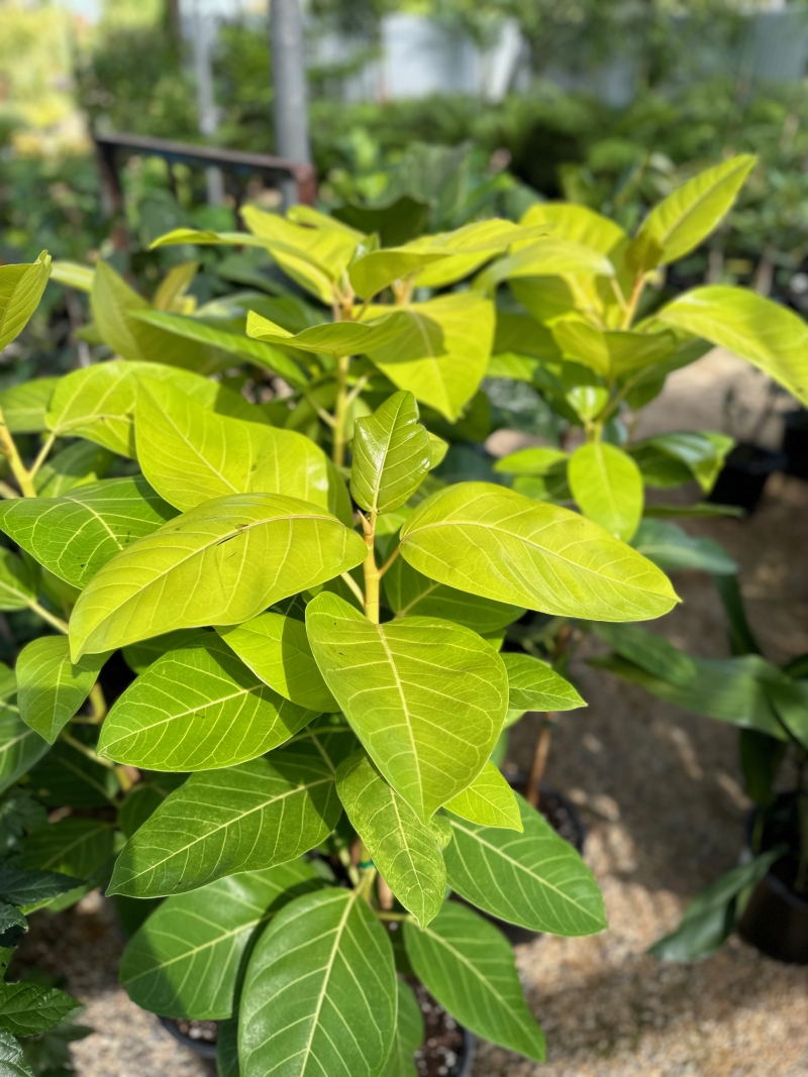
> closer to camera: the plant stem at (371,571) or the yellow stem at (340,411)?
plant stem
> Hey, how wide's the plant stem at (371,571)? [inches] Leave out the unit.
0.3
